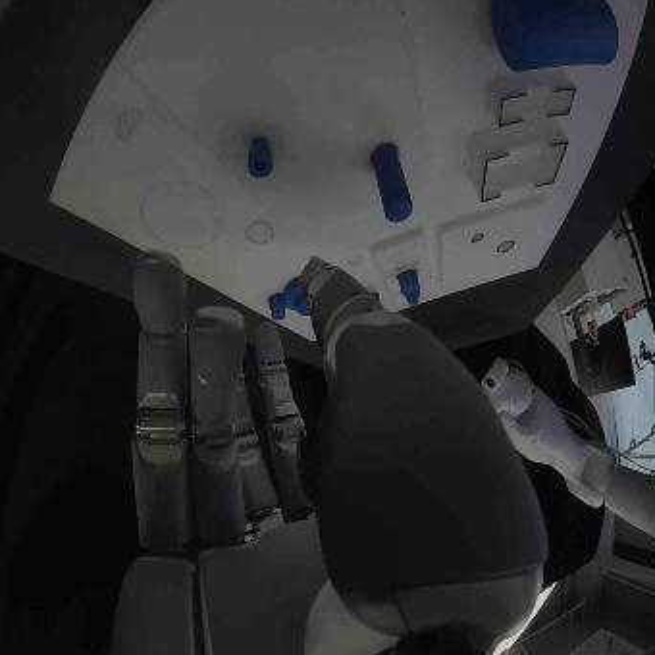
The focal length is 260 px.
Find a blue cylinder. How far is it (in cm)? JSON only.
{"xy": [395, 201], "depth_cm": 12.3}
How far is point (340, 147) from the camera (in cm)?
12.5
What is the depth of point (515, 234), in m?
0.22
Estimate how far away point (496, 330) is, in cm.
58.8
